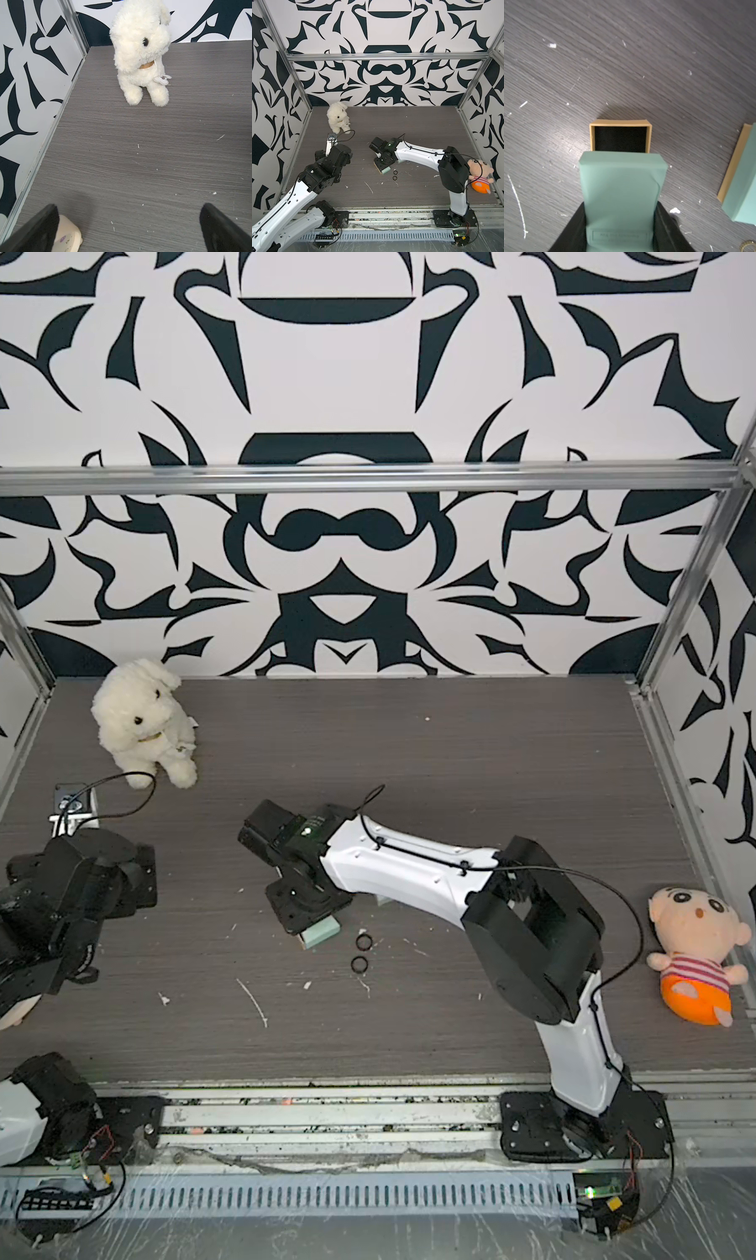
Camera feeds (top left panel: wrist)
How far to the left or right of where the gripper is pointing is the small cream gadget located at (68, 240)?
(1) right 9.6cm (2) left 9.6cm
2
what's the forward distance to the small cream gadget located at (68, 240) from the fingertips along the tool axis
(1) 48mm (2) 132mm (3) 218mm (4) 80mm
4
